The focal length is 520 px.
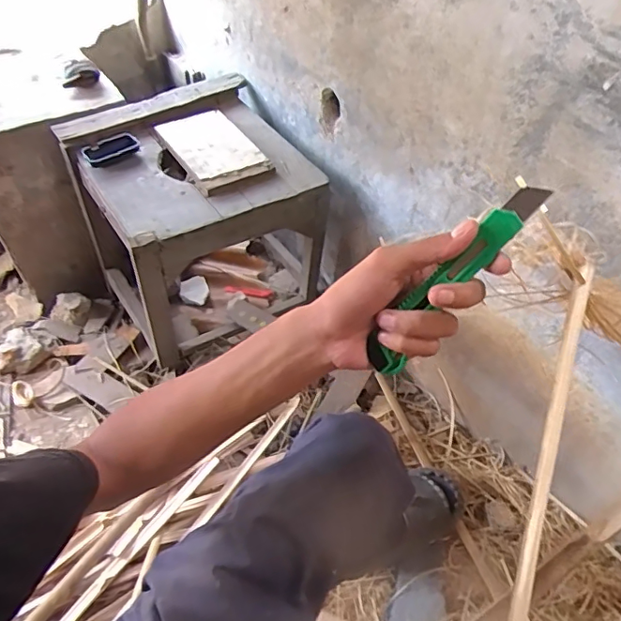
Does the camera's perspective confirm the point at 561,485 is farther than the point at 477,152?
Yes

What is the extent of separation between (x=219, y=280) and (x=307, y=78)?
61.2cm

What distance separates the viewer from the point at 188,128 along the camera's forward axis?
1.14m

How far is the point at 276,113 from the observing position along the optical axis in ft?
4.01

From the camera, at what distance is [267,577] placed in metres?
0.51

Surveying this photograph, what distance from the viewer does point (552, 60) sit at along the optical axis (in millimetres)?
651

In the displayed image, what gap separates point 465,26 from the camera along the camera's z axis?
2.410 feet

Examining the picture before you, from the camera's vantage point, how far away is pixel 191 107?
3.899 ft

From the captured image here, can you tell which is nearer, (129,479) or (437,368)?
(129,479)

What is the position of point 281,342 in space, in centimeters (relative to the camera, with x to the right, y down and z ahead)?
(-2.2, 2.5, 40.9)

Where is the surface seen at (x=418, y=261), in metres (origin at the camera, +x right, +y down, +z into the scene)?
(0.075, -0.034, 0.362)

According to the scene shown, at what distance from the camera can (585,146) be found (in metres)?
0.67

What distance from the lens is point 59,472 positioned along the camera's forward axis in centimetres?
40.9

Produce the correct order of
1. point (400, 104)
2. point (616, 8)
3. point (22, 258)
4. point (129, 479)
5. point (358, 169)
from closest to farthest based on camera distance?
1. point (129, 479)
2. point (616, 8)
3. point (400, 104)
4. point (358, 169)
5. point (22, 258)

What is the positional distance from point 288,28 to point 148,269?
1.833 feet

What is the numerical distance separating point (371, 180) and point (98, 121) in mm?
600

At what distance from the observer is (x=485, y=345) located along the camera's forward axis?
3.134ft

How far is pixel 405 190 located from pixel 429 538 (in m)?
0.66

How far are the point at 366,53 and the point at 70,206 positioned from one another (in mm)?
763

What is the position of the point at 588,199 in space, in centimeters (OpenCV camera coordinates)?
(36.9, -14.7, 69.5)

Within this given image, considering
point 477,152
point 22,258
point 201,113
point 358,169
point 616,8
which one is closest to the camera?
point 616,8

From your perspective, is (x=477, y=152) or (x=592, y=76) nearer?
(x=592, y=76)

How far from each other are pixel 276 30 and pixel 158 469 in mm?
956
